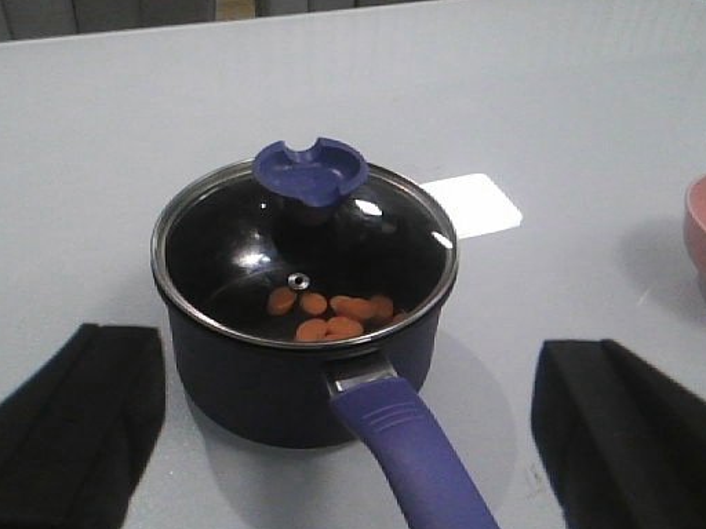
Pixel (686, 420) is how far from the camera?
About 8.1 centimetres from the camera.
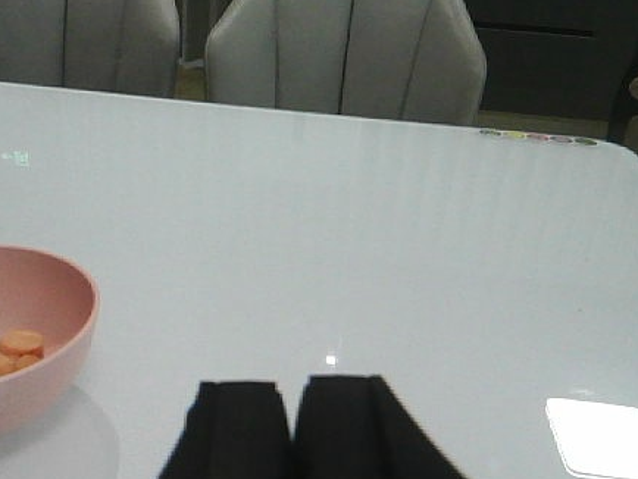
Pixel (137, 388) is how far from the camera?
About 39.8 centimetres from the camera.
